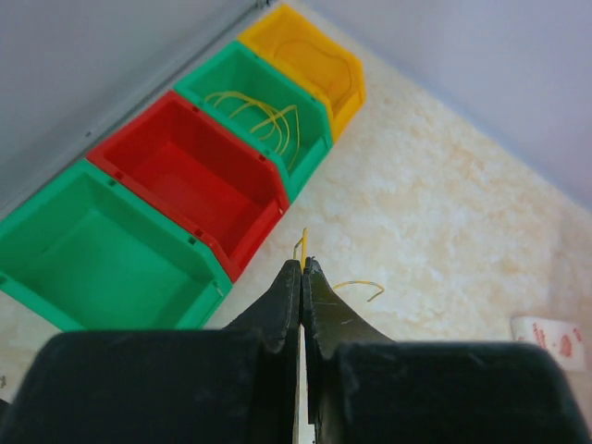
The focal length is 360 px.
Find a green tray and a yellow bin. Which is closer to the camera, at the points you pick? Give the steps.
Green tray: pixel (93, 259), depth: about 36.4 cm
Yellow bin: pixel (282, 39), depth: about 53.2 cm
Compare the depths: 36.4 < 53.2
Answer: green tray
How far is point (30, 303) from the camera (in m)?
0.27
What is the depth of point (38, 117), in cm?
37.3
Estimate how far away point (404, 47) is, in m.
0.66
